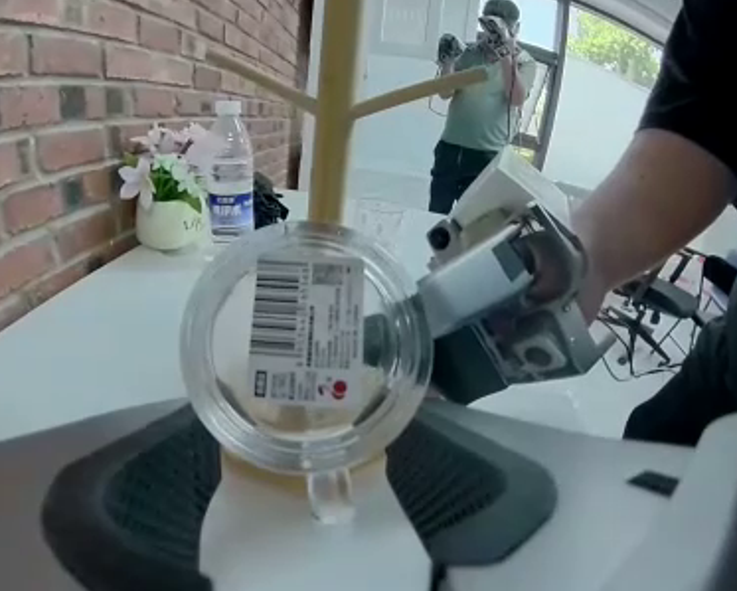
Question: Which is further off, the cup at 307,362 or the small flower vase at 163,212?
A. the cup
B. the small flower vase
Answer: B

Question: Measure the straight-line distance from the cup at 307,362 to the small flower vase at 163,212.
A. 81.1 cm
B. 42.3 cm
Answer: B

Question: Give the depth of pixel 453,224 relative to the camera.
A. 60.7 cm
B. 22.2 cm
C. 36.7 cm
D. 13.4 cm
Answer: B

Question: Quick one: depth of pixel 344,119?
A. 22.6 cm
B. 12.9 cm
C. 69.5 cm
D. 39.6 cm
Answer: B

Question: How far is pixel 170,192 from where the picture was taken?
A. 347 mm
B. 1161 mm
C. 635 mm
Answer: A

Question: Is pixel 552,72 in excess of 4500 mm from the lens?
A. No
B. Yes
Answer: A

